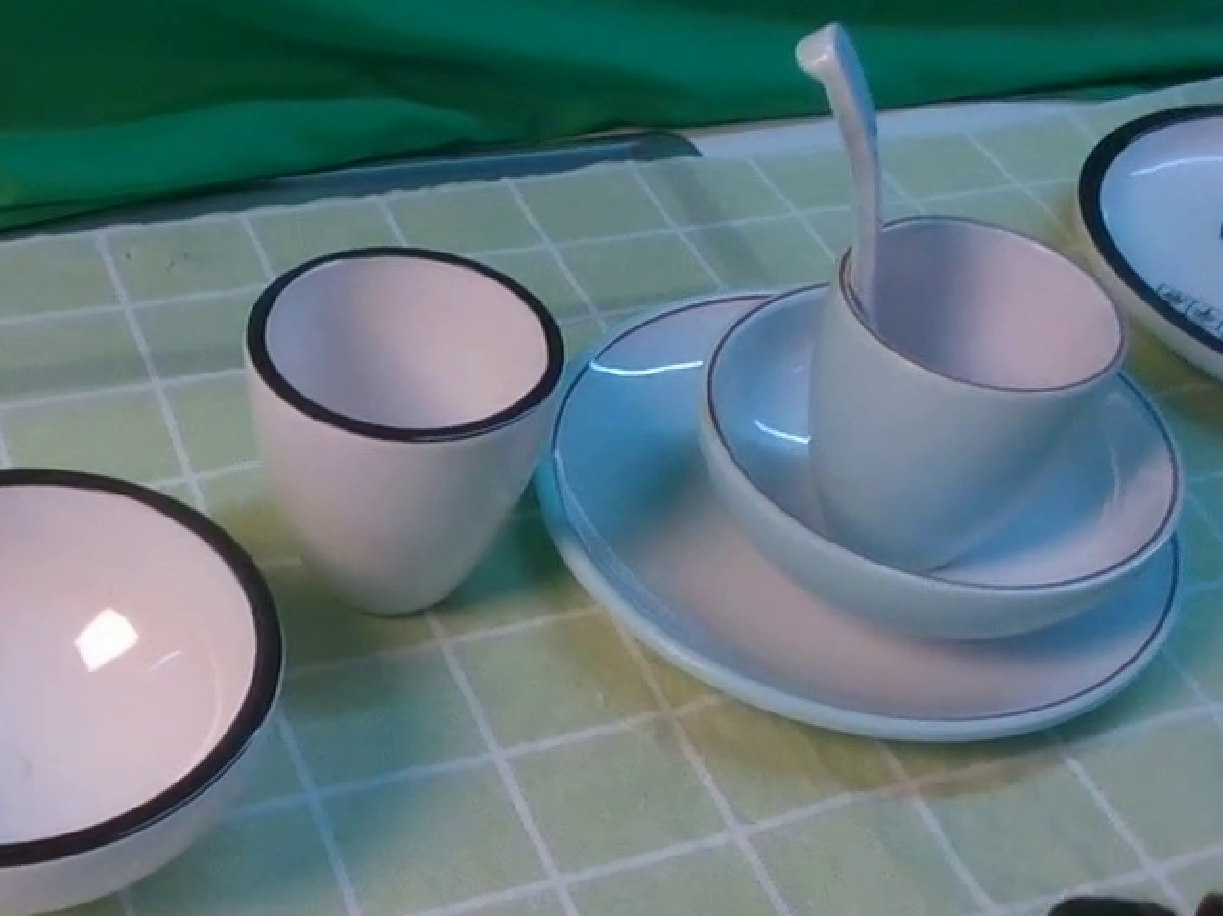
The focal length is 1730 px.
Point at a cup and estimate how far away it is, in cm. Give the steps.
Position in the image: (404, 346)
Opposite edges: (405, 248), (405, 613)
Apparent size = 613 - 248 = 365 px
Physical size ≈ 9.2 cm
Distance from the camera = focal length * physical size / apparent size = 1730 * 9.2 / 365 = 43.6 cm
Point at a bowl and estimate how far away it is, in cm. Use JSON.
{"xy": [2, 648], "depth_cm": 40.9}
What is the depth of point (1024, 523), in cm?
45.0
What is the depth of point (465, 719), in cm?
43.0
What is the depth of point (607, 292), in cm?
56.4
